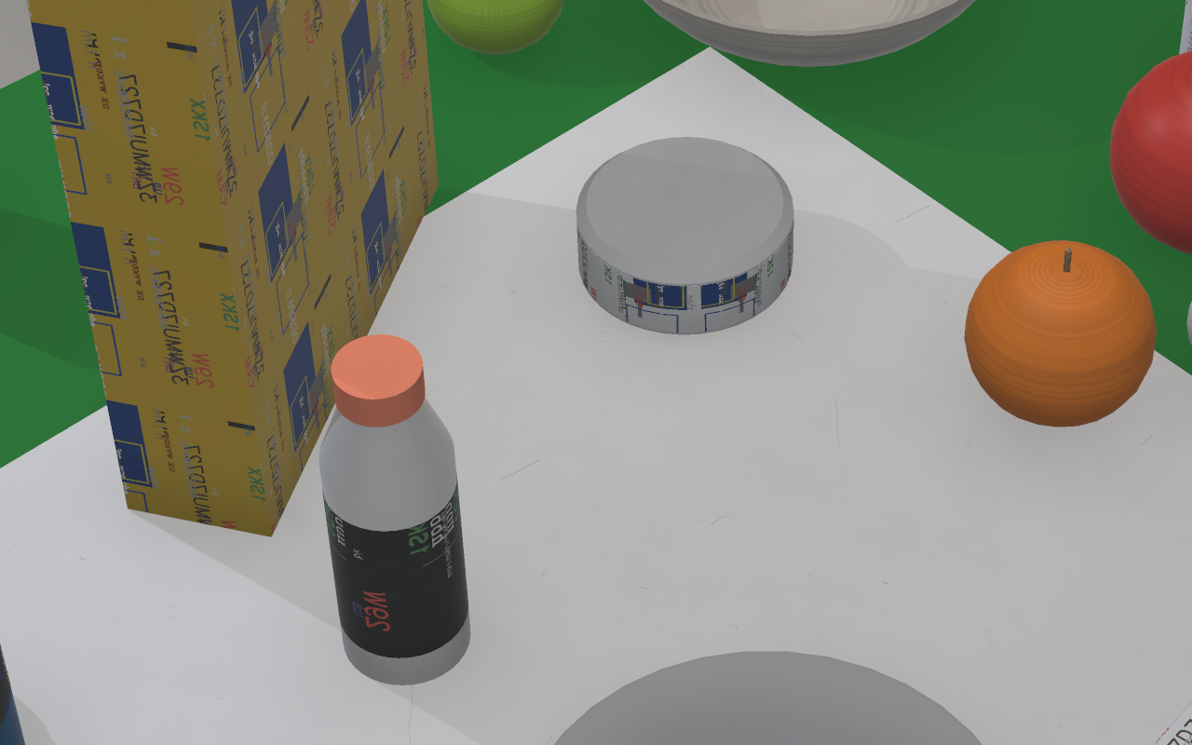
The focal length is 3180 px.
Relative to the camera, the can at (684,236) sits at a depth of 122.7 cm.
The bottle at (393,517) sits 105.7 cm from the camera.
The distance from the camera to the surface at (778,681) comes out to 109.8 cm.
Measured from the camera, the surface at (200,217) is 106.0 cm away.
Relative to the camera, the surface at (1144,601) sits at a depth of 113.6 cm.
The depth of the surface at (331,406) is 121.4 cm.
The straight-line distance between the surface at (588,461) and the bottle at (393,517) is 15.1 cm.
